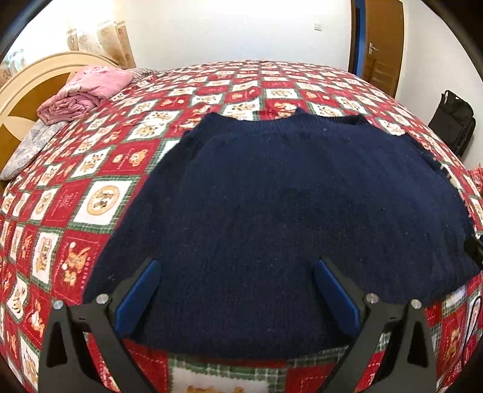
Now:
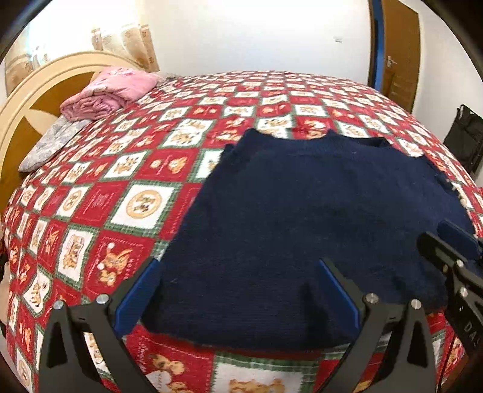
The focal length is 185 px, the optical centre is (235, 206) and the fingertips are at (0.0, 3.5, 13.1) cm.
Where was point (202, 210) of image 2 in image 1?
[146, 202]
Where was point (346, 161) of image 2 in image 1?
[316, 140]
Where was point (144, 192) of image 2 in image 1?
[104, 188]
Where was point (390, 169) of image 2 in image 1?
[368, 148]
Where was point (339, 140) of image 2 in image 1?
[307, 117]
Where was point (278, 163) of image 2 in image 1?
[238, 145]
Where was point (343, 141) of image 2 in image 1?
[313, 118]
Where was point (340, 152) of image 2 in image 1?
[309, 129]
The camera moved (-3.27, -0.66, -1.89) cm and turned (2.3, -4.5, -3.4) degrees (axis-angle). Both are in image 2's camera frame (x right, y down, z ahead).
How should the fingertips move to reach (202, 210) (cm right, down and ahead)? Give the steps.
Match in image 1: (146, 202)
Lens distortion: too large to triangulate
Estimated depth ≈ 16.4 cm
Right of the camera = (x - centre x) × depth / focal length = (202 - 235) × 16.4 / 185 = -2.9 cm
Down from the camera = (y - centre y) × depth / focal length = (210 - 206) × 16.4 / 185 = 0.4 cm
From the fingertips = (right, down, depth) - fingertips = (-2.9, 0.4, 16.4) - (0.0, 3.5, 13.1) = (-2.9, -3.1, 3.3) cm
Between the fingers? no
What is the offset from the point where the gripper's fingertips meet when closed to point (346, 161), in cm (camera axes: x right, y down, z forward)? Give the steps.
Match in image 1: (316, 140)
Lens distortion: too large to triangulate
Estimated depth ≈ 20.0 cm
Right of the camera ≈ 14.0 cm
Down from the camera ≈ -5.6 cm
From the fingertips = (right, down, depth) - fingertips = (14.0, -5.6, 20.0) - (0.0, 3.5, 13.1) = (14.0, -9.1, 6.9) cm
Between the fingers? no
